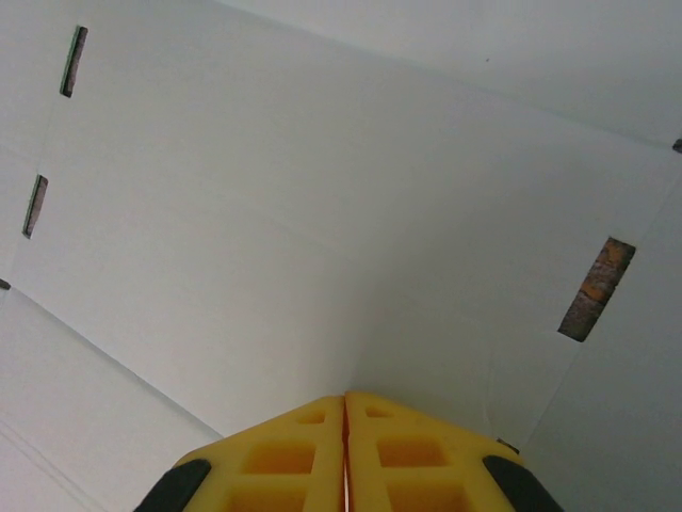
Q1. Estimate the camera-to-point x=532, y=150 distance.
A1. 8.1 centimeters

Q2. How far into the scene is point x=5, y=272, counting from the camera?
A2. 13.4 centimeters

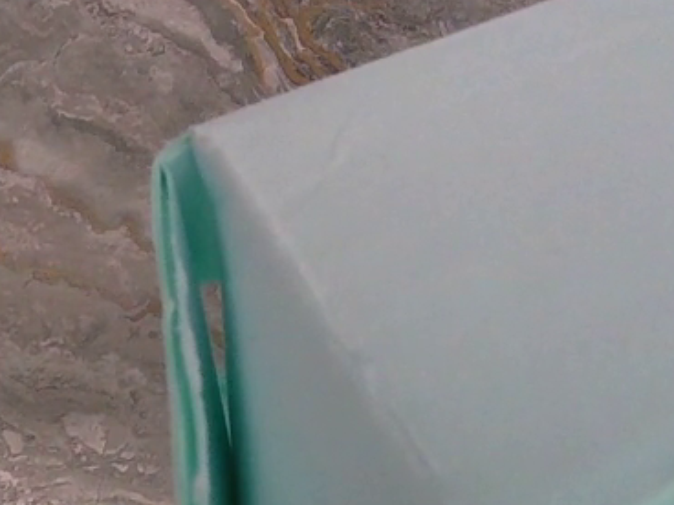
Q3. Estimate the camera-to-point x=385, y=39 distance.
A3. 21.0 centimeters

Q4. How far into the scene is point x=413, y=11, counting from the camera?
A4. 21.6 centimeters

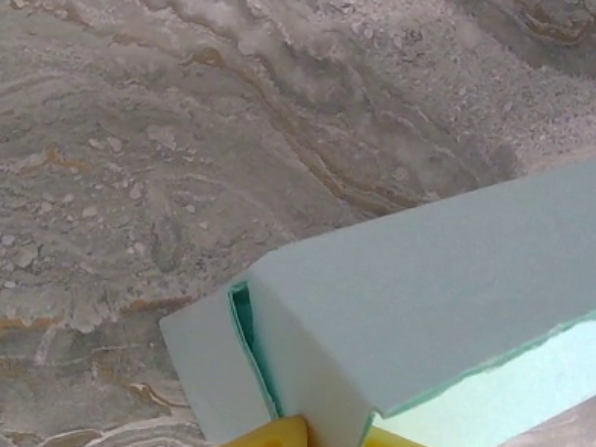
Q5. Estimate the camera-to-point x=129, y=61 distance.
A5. 20.3 centimeters

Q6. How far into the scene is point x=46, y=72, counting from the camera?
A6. 19.3 centimeters

